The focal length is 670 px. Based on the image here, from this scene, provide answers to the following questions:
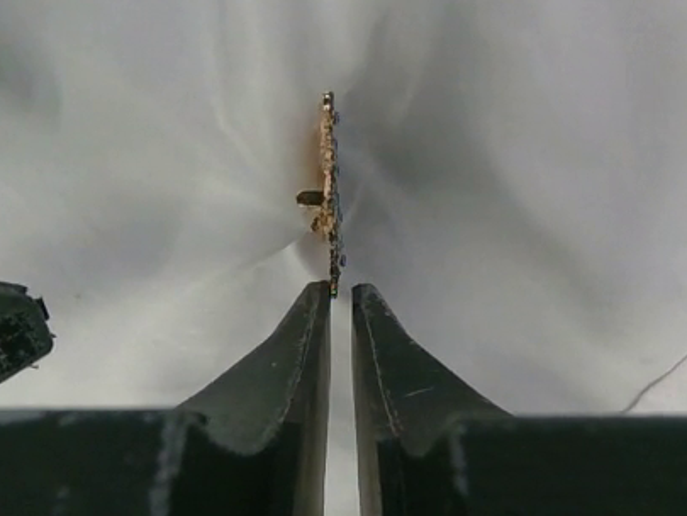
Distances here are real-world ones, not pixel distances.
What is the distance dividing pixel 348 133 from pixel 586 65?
54 millimetres

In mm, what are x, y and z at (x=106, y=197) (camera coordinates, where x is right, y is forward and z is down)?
(-57, 158, -14)

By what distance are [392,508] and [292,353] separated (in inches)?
2.03

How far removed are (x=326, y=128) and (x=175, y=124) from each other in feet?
0.119

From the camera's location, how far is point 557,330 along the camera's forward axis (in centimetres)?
15.2

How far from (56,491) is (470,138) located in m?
0.127

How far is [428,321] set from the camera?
15.4cm

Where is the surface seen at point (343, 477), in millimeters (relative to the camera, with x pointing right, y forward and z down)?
(0, 164, 53)

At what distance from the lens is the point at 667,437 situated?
0.034m

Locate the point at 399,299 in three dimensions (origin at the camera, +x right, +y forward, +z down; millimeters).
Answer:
(13, 154, 9)

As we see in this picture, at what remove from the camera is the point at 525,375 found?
0.505ft

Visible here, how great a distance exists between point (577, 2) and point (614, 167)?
0.120ft

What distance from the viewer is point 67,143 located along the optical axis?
15.7 centimetres

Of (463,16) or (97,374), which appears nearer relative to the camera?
(463,16)

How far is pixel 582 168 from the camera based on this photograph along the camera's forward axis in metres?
0.146

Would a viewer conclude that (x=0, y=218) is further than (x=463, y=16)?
Yes

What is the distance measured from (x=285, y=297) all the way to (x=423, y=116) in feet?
0.172

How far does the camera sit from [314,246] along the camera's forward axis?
15.4 centimetres

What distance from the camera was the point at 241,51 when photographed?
5.82 inches

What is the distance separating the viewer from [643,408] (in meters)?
0.152
